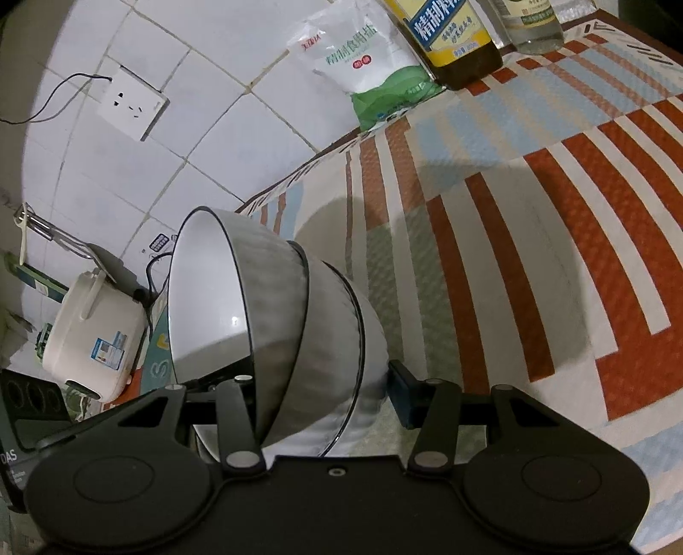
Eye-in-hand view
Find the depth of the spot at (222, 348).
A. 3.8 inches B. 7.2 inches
B

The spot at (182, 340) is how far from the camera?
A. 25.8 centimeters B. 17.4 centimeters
B

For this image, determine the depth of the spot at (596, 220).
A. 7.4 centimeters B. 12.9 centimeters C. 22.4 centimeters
B

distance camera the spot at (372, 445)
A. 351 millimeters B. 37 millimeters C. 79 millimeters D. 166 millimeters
D

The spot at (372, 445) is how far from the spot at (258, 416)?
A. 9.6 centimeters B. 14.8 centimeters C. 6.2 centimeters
A

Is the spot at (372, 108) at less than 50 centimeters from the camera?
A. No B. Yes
B

